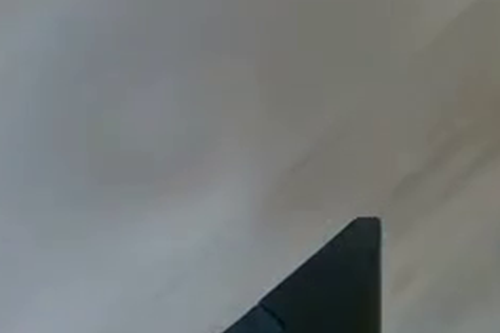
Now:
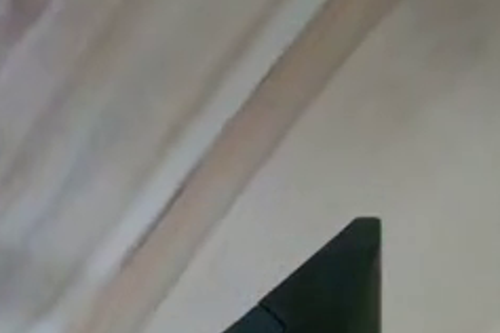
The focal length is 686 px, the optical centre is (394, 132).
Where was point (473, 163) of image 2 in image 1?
out of view
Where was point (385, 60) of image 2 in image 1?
out of view
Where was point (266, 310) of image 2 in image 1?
on the gripper
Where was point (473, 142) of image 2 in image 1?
out of view
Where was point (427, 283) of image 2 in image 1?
out of view
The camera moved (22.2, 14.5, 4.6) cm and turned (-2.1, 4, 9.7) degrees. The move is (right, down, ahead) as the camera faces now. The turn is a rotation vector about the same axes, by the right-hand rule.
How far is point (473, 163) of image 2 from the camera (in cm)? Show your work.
Same point in image 1: out of view, so can't triangulate
Depth by eye ~ 16.7 cm
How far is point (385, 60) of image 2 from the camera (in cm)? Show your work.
Same point in image 1: out of view, so can't triangulate
Depth by eye ~ 15.6 cm
